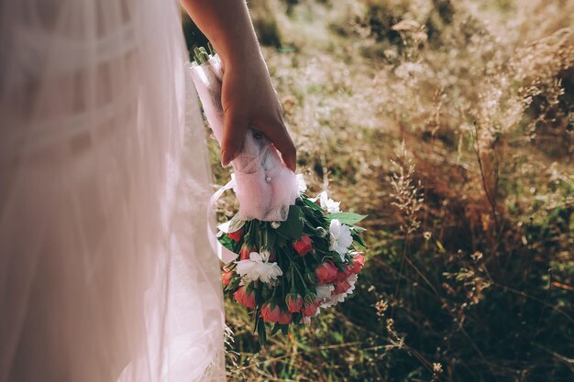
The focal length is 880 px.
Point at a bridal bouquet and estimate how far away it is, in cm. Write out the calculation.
Location: (279, 228)
Opposite edges: (199, 49), (314, 313)
Apparent size = sqrt((314 - 199)^2 + (313 - 49)^2) = 288 px
Real size ≈ 34.7 cm
Distance from the camera = focal length * real size / apparent size = 880 * 34.7 / 288 = 106.0 cm
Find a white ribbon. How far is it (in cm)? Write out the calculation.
Location: (212, 234)
Opposite edges: (217, 190), (221, 260)
Apparent size = sqrt((221 - 217)^2 + (260 - 190)^2) = 70 px
Real size ≈ 9.0 cm
Distance from the camera = focal length * real size / apparent size = 880 * 9.0 / 70 = 113.1 cm
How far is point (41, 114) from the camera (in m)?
0.789
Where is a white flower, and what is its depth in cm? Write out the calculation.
Location: (259, 269)
Opposite edges: (237, 264), (281, 274)
Apparent size = sqrt((281 - 237)^2 + (274 - 264)^2) = 45 px
Real size ≈ 5.5 cm
Distance from the camera = focal length * real size / apparent size = 880 * 5.5 / 45 = 107.6 cm
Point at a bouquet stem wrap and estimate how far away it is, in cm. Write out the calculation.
Location: (253, 159)
Opposite edges: (196, 64), (282, 220)
Apparent size = sqrt((282 - 196)^2 + (220 - 64)^2) = 178 px
Real size ≈ 20.6 cm
Distance from the camera = focal length * real size / apparent size = 880 * 20.6 / 178 = 101.8 cm
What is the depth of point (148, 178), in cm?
95.9
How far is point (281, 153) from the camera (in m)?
1.017
